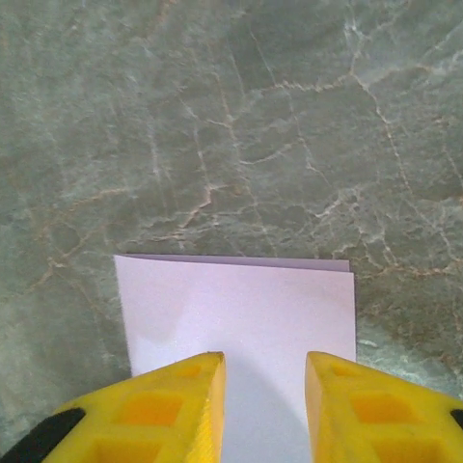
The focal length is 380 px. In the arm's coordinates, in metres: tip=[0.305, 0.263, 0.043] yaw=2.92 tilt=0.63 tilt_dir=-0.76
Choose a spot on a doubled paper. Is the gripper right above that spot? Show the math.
Doubled paper: at (243, 304)
Going straight down, the gripper lands at: (312, 331)
Gap right in the picture ≈ -0.025 m
Gap up in the picture ≈ 0.004 m
Picture right, in the arm's axes = (cos(yaw), sin(yaw)) = (cos(2.92), sin(2.92)) = (-0.976, 0.220)
Picture up, in the arm's axes = (-sin(yaw), cos(yaw)) = (-0.220, -0.976)
Move = gap right × picture right + gap up × picture up = -0.025 × (-0.976, 0.220) + 0.004 × (-0.220, -0.976) = (0.024, -0.009) m
New position = tip + move = (0.305, 0.263) + (0.024, -0.009) = (0.329, 0.254) m
Length of the move = √(0.024² + (-0.009)²) = 0.026 m
Lined up (within 0.02 m)? 0.026 ≥ 0.02, so no
